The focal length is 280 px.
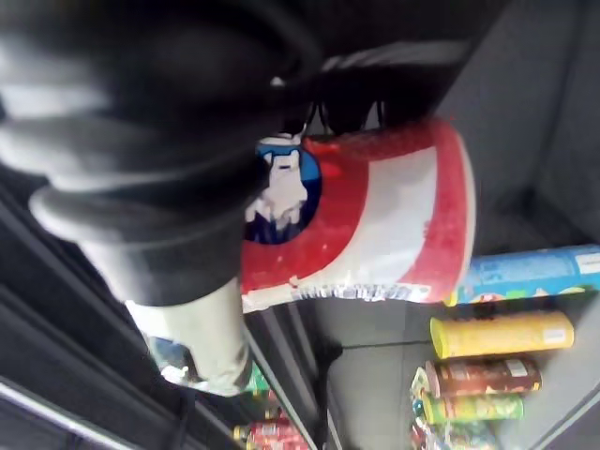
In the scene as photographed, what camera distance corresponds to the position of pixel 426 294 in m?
0.10

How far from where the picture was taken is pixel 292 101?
81 mm

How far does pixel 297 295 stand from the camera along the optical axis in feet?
0.30

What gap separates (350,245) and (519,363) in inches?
27.06

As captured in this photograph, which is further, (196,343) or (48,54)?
(196,343)

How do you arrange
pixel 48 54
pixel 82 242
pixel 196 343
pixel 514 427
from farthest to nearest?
pixel 514 427
pixel 196 343
pixel 82 242
pixel 48 54

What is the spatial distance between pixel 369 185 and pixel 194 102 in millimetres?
53

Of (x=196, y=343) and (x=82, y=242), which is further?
(x=196, y=343)

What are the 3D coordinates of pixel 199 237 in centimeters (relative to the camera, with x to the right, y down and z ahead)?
(-2.1, 0.0, 6.5)

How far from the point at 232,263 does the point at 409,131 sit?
6.7 centimetres

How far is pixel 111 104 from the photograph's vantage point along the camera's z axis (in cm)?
4.5

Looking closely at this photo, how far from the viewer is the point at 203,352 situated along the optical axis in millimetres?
85

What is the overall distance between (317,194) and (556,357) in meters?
0.66

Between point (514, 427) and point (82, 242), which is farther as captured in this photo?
point (514, 427)

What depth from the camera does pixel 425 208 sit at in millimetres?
82

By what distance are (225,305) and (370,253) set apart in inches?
1.77

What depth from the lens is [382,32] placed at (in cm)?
7.6

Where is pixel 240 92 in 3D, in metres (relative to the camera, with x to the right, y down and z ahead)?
(-0.010, -0.028, 0.055)

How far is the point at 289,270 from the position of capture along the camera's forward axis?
8.6 centimetres

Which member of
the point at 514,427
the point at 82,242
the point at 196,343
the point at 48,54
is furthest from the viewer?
the point at 514,427

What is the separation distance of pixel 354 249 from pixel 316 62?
0.05 meters

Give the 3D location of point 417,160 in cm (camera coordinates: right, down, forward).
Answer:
(3.7, -2.2, 8.4)

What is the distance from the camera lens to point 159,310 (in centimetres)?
7.6
